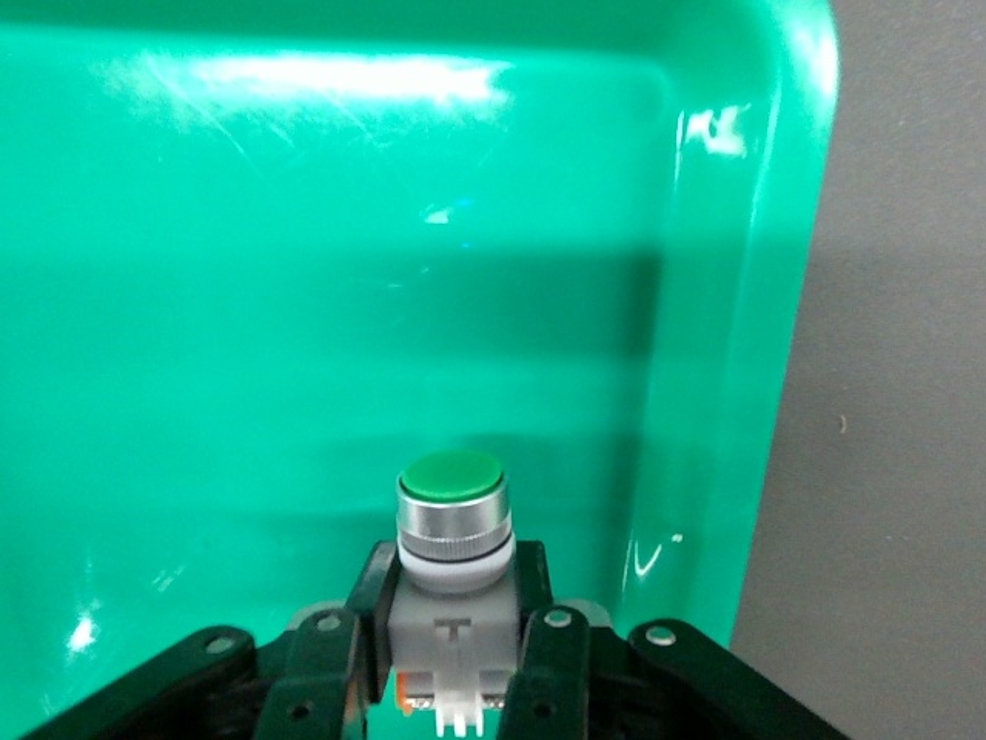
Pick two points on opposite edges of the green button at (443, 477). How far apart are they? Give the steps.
Actual span ≈ 2.3 cm
Edge pixels: (402, 477), (501, 477)
Apparent span = 501 − 402 = 99 px
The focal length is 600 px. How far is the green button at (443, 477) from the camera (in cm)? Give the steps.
Distance from the camera = focal length × actual span / apparent span = 600 × 2.3 / 99 = 13.9 cm
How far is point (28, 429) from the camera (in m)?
0.17
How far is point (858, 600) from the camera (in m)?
0.20
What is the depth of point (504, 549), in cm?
14.1
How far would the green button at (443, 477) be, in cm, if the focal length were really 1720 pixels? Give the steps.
Distance from the camera = focal length × actual span / apparent span = 1720 × 2.3 / 99 = 40.0 cm
